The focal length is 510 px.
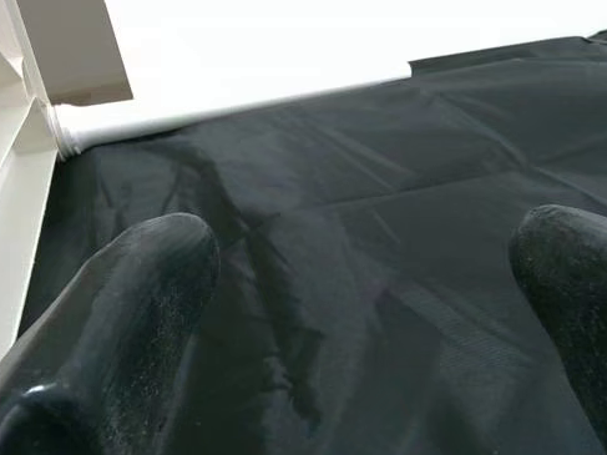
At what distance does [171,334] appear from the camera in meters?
0.079

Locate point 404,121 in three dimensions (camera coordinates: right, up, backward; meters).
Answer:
(0.091, 0.095, -0.451)

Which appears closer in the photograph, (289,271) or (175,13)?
(289,271)

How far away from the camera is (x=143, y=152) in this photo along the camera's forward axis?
17.44 inches

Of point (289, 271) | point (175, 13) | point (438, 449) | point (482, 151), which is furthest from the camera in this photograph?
point (175, 13)

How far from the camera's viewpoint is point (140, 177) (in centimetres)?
40.7

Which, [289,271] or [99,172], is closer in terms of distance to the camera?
[289,271]

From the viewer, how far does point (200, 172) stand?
41.0 centimetres

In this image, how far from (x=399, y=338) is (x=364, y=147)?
0.717ft

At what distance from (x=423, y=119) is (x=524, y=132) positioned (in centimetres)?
8.7

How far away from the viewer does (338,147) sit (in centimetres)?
42.5

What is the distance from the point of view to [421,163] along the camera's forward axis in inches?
15.24

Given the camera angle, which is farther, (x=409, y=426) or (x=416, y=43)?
(x=416, y=43)

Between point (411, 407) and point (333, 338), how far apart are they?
52mm

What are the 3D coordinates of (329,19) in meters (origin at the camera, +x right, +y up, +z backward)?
(0.029, 0.226, -0.541)

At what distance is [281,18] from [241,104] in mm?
107

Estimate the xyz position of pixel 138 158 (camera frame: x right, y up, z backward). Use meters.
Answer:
(-0.139, 0.058, -0.434)

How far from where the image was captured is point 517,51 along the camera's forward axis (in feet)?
2.003

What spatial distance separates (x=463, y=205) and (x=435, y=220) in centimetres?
2.7

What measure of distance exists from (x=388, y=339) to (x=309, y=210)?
13.3cm

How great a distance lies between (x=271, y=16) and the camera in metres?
0.522

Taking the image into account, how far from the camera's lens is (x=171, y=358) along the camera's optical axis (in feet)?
0.263

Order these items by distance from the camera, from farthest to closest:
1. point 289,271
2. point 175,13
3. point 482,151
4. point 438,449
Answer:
point 175,13 > point 482,151 > point 289,271 > point 438,449
